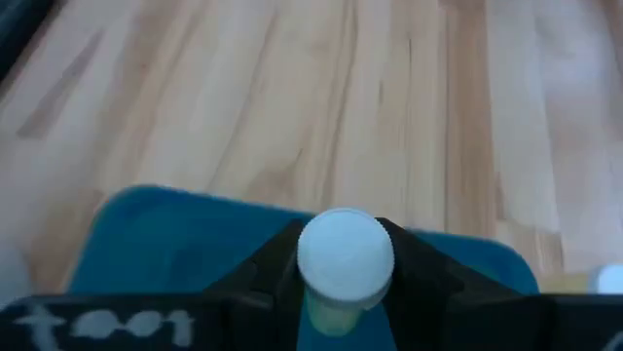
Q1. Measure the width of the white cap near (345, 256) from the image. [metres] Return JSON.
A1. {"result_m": 0.025}

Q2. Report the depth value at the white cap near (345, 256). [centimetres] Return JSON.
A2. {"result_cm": 8.1}

